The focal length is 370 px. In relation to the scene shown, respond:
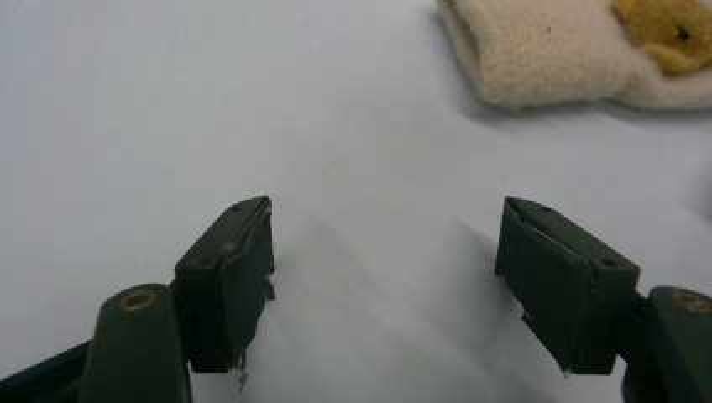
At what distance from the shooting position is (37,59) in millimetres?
153

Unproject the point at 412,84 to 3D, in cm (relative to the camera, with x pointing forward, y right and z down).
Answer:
(14.6, 2.3, -4.6)

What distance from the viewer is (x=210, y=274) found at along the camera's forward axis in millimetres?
61

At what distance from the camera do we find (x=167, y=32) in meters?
0.16

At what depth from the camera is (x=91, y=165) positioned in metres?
0.13

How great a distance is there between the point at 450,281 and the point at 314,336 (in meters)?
0.04

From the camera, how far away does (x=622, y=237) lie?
0.369 ft

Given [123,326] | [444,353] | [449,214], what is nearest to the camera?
[123,326]

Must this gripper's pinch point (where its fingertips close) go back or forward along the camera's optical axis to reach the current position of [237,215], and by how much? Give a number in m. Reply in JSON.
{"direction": "back", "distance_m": 0.031}

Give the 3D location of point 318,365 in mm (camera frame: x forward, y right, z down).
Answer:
(95, -10, 43)

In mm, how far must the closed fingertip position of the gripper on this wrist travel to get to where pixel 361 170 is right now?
22

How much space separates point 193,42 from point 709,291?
0.20 metres

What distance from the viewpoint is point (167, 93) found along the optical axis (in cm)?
14.4

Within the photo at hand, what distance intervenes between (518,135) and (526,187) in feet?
0.07

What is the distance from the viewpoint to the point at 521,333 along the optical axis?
99 millimetres

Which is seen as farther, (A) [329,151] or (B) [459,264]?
(A) [329,151]

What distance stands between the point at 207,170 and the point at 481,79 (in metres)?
0.10

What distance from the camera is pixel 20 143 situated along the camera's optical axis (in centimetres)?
13.1

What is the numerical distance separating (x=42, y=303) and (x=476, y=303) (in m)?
0.12

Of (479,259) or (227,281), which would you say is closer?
(227,281)

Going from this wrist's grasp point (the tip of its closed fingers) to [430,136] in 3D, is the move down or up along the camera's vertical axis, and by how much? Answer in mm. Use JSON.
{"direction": "up", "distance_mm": 30}

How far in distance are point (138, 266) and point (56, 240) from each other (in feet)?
0.10

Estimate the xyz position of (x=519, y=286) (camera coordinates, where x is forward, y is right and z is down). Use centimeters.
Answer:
(8.2, 3.7, 1.9)

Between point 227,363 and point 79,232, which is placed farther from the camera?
point 79,232

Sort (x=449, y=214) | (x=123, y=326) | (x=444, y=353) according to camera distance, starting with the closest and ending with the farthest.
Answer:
1. (x=123, y=326)
2. (x=444, y=353)
3. (x=449, y=214)

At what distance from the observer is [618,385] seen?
3.30 inches

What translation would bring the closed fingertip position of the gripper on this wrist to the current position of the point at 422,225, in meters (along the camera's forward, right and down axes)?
(0.002, 0.012, 0.001)
